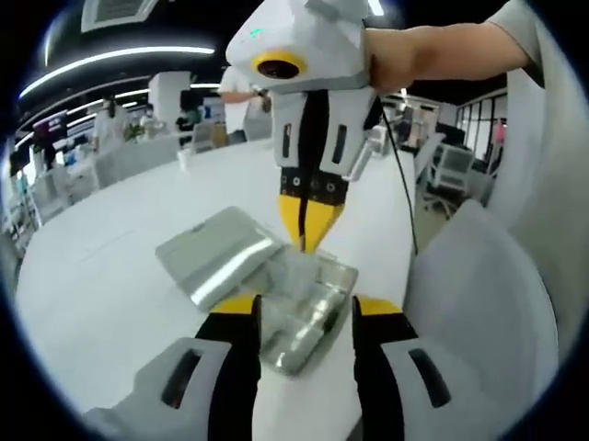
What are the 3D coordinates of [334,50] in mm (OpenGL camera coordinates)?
(15, 76, -67)

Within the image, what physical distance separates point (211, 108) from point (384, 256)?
4.46 metres

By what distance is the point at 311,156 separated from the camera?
141 mm

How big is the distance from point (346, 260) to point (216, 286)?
0.721 feet

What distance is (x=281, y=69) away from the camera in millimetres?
84

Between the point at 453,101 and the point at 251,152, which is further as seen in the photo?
the point at 453,101

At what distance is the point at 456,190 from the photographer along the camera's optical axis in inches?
77.59

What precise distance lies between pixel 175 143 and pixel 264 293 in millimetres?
1149

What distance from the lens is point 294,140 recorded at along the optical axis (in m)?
0.14

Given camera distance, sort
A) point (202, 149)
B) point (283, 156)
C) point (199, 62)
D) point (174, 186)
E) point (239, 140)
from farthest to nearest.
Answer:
point (199, 62), point (202, 149), point (239, 140), point (174, 186), point (283, 156)

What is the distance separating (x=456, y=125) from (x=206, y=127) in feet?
19.55

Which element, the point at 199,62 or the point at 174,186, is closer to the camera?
the point at 174,186

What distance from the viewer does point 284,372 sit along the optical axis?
16.1 cm

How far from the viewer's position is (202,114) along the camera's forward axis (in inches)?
119.39

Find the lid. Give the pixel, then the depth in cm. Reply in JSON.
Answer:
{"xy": [216, 250], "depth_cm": 26.1}

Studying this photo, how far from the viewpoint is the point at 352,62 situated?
76 millimetres

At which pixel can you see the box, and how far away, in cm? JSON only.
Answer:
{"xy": [308, 317], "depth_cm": 23.0}

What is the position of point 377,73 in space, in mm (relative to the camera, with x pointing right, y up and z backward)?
(56, 103, -110)

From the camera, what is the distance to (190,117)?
2.88m
